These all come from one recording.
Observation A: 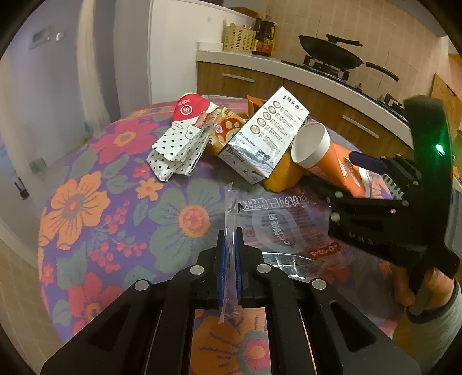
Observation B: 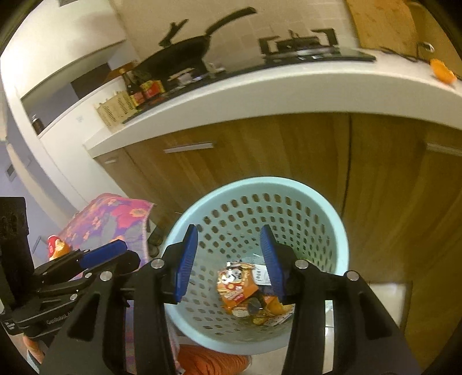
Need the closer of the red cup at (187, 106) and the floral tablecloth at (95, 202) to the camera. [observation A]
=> floral tablecloth
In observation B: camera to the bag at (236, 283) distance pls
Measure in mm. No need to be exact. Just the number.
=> 311
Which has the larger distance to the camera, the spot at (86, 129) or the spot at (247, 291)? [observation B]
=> spot at (86, 129)
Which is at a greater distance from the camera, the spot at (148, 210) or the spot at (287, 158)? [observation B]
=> spot at (148, 210)
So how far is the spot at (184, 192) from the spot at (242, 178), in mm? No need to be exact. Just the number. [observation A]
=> 72
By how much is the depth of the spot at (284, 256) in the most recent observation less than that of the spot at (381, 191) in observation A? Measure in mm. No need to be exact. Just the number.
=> 149
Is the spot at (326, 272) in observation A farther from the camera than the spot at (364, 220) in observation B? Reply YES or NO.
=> NO
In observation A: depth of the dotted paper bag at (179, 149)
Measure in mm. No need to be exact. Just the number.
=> 204
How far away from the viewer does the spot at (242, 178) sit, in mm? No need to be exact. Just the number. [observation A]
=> 217
